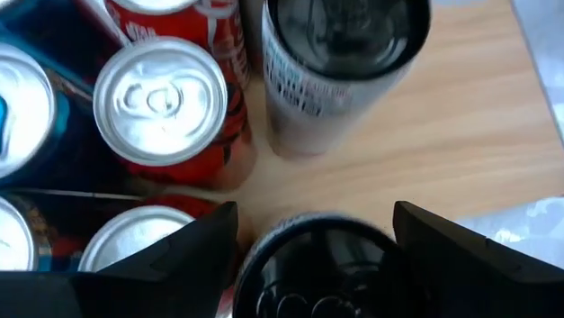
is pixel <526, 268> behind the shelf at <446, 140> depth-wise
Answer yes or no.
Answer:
No
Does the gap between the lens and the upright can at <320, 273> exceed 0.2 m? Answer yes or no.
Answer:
No
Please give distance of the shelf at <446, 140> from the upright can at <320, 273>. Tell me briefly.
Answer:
Straight line: 0.218 m.
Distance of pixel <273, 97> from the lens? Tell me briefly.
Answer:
Roughly 0.130 m.
